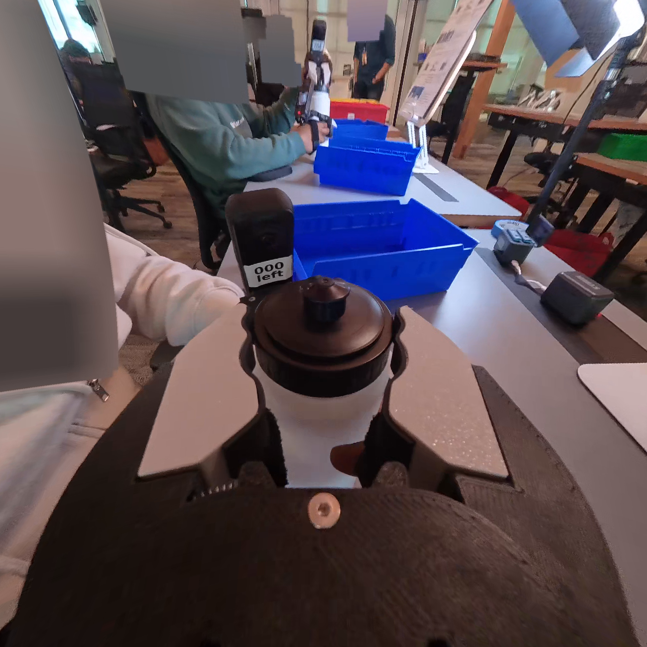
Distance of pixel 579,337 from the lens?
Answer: 17.1 in.
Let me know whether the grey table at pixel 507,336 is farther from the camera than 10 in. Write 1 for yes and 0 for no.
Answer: 1
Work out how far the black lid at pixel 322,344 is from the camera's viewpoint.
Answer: 4.3 in.
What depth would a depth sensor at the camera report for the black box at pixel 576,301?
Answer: 17.4 in.
